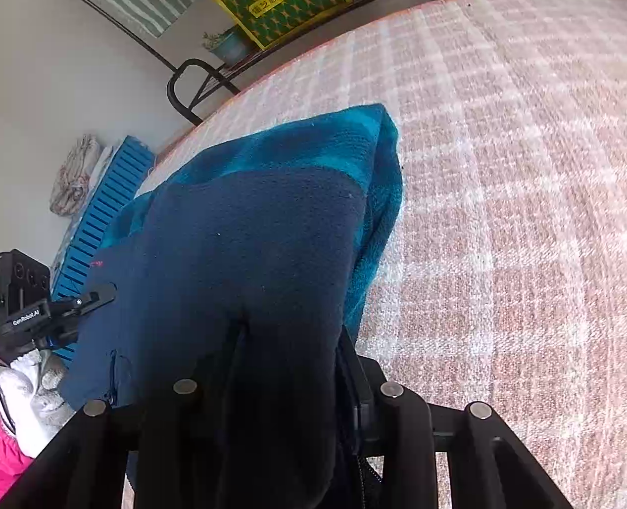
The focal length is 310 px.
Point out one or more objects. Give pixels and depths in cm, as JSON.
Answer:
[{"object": "bed", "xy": [528, 204], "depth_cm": 14.0}, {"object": "blue slatted crate", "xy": [103, 214], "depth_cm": 162.5}]

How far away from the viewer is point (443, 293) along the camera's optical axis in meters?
0.153

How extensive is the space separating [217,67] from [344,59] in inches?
45.86

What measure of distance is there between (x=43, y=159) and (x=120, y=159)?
0.785 metres

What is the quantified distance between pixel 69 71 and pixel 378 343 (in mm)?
2214

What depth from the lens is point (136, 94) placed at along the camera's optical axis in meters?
1.437

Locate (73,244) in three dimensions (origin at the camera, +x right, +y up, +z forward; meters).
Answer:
(-1.463, 0.058, 1.440)

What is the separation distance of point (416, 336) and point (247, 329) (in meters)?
0.094

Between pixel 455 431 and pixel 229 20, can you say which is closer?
pixel 455 431

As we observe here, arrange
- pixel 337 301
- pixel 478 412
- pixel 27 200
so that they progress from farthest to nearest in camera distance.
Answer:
pixel 27 200 > pixel 337 301 > pixel 478 412

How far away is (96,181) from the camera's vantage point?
1.706 m

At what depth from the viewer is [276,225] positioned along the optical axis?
0.115 m

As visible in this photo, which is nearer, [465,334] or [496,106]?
[465,334]

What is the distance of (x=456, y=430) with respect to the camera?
6.6 centimetres

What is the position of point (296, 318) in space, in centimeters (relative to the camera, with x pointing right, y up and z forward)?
(-0.5, -2.1, 10.0)

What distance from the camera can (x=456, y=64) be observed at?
21.2cm

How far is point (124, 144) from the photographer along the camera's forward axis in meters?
1.754

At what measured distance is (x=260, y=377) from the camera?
0.097 m
